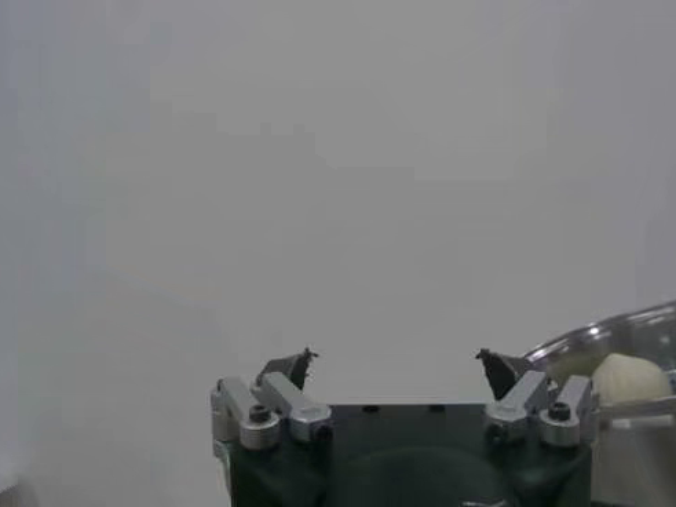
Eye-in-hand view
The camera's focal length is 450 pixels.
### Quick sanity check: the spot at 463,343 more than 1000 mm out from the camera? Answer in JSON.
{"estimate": false}

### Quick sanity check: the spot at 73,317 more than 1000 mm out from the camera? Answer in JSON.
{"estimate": false}

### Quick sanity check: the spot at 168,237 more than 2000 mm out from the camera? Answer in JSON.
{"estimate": false}

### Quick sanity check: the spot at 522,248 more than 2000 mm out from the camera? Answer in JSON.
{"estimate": false}

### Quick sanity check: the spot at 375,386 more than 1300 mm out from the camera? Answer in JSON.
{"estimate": false}

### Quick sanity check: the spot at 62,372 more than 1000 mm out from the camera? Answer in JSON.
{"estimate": false}

